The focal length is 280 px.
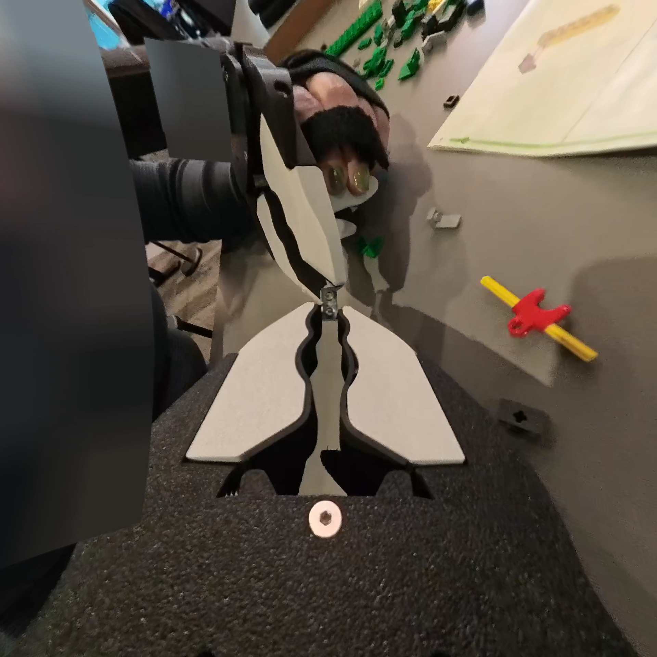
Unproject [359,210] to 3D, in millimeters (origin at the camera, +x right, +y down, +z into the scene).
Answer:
(25, -96, 225)

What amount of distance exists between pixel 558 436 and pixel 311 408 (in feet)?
0.34

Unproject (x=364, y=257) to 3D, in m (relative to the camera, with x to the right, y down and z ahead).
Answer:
(0.027, -0.053, 0.205)

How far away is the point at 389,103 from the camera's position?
246 millimetres

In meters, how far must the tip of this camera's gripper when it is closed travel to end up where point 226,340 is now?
0.18

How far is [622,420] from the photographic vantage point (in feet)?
0.33

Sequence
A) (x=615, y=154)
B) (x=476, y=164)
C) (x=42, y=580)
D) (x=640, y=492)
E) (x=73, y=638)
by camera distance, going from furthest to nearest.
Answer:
(x=42, y=580) > (x=476, y=164) > (x=615, y=154) > (x=640, y=492) > (x=73, y=638)

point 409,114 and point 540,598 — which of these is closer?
point 540,598

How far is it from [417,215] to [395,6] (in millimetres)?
237

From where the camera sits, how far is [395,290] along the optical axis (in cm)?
17.9

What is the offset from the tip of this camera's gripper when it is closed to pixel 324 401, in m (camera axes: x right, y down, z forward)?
(-0.003, 0.059, 0.042)

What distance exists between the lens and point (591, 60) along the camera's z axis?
0.15 m

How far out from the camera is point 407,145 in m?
0.21

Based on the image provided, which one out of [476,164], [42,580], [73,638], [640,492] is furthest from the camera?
[42,580]

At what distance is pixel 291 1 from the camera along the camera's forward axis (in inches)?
16.17

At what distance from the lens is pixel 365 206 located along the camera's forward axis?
0.22m

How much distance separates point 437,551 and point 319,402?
0.14m

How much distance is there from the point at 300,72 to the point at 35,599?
1.349 ft

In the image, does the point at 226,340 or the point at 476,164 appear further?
the point at 226,340

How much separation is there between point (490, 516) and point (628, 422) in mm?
90

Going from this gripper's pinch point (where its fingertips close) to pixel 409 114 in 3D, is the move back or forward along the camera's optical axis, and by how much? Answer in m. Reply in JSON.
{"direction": "forward", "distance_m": 0.083}

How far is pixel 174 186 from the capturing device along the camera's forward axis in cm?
32.3

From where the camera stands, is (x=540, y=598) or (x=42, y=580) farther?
(x=42, y=580)

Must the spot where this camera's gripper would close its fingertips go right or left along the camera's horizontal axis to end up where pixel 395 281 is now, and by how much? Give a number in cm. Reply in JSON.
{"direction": "right", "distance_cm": 4.4}

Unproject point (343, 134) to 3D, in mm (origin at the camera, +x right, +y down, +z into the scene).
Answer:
(7, -95, 135)

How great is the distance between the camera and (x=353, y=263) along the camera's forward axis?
0.21 meters

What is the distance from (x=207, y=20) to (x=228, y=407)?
103.3 centimetres
